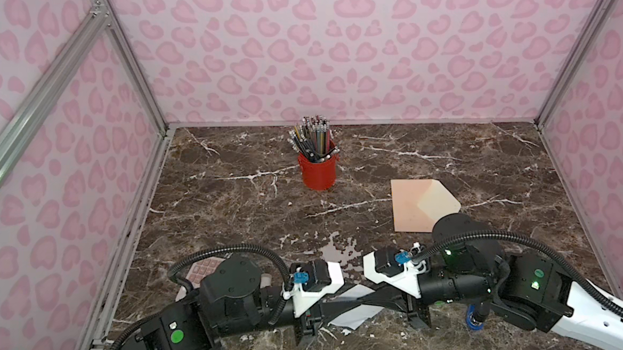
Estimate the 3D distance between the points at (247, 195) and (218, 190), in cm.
8.4
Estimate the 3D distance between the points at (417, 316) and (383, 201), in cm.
52.5
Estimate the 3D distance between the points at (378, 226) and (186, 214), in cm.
49.5
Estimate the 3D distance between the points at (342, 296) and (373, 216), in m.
0.42
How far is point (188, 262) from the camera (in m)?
0.43
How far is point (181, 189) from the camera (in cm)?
108.3
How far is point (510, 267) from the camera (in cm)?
52.6
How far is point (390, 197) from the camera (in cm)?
105.9
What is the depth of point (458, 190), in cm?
107.1
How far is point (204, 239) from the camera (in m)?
0.99
